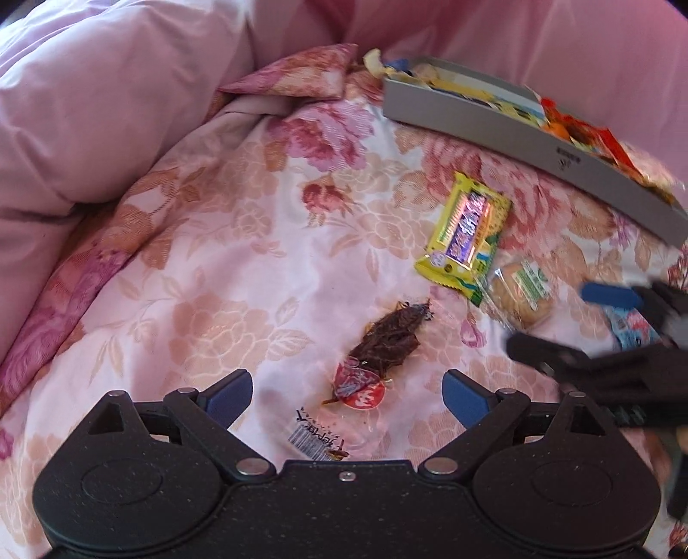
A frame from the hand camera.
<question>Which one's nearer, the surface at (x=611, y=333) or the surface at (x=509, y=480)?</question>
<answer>the surface at (x=509, y=480)</answer>
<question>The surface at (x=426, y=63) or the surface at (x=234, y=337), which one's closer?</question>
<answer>the surface at (x=234, y=337)</answer>
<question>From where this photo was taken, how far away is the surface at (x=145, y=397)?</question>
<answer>139 mm</answer>
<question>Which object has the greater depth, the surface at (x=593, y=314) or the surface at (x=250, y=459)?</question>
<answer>the surface at (x=593, y=314)</answer>
